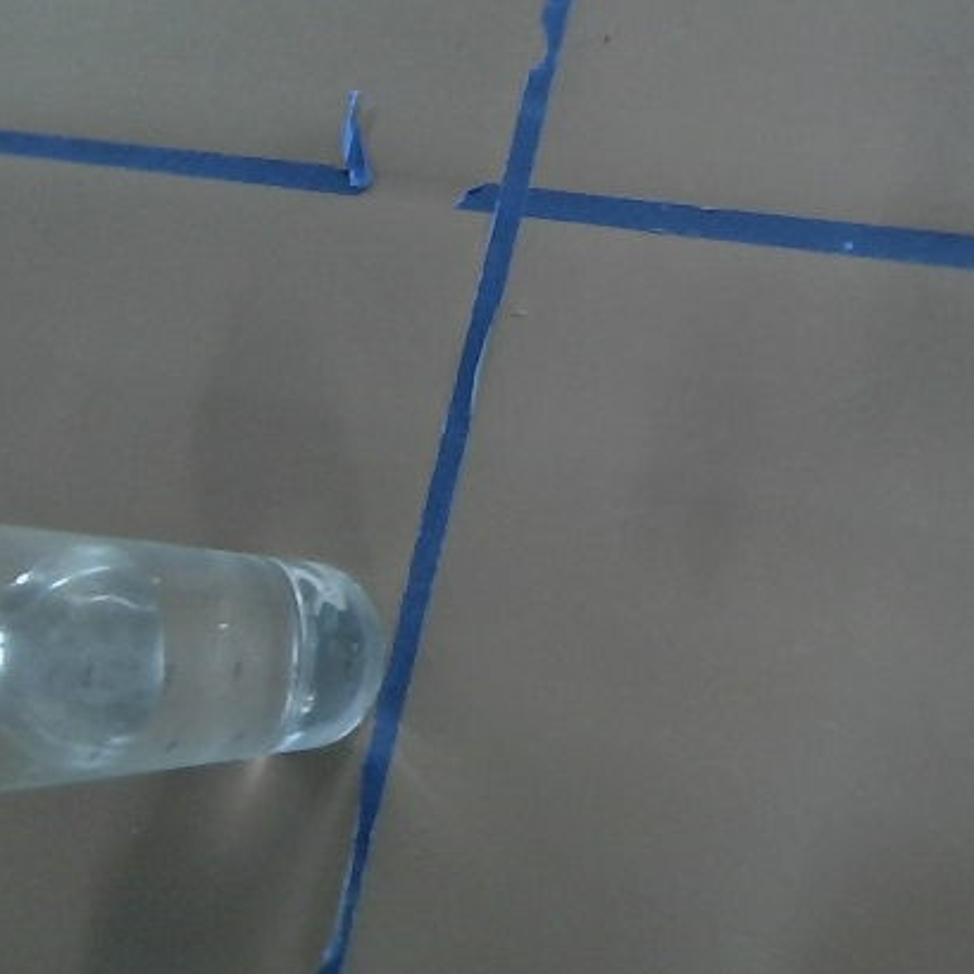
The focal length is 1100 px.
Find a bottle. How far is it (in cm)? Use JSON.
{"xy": [48, 656], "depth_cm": 23.9}
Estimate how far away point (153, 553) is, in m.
0.288
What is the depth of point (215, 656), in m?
0.285
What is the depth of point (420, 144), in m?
0.380
